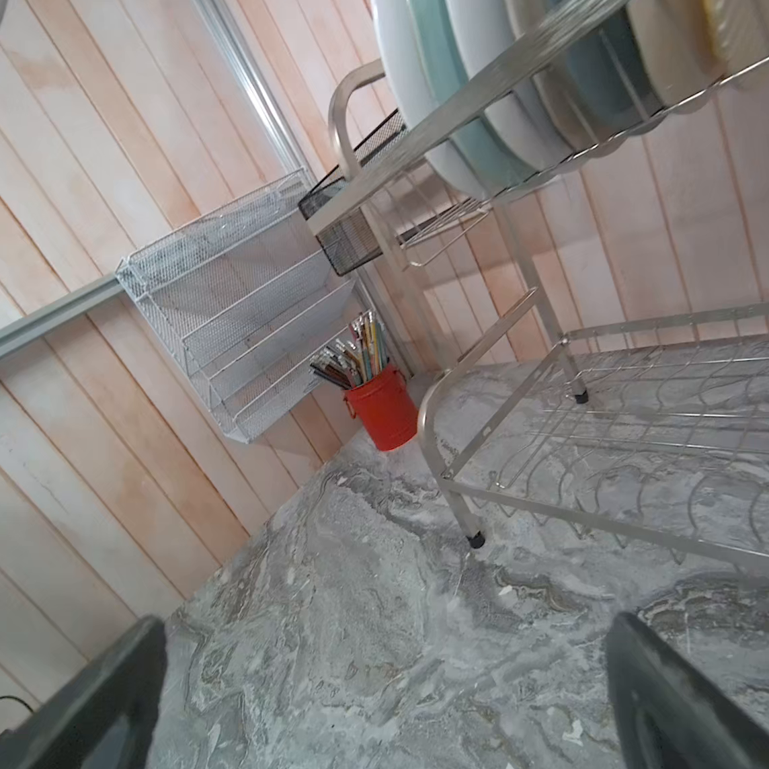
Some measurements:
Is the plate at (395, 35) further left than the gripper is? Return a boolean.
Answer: false
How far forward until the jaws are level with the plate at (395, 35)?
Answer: roughly 230 mm
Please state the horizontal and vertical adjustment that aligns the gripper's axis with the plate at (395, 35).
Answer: 10 mm right, 134 mm up
